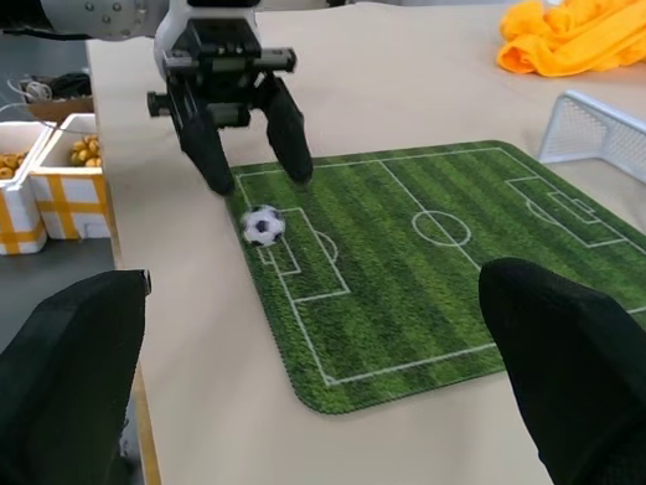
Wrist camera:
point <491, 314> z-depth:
97 mm.
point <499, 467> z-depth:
182 mm.
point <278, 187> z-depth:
328 mm.
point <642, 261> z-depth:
291 mm.
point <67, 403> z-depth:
63 mm.
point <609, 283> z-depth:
271 mm.
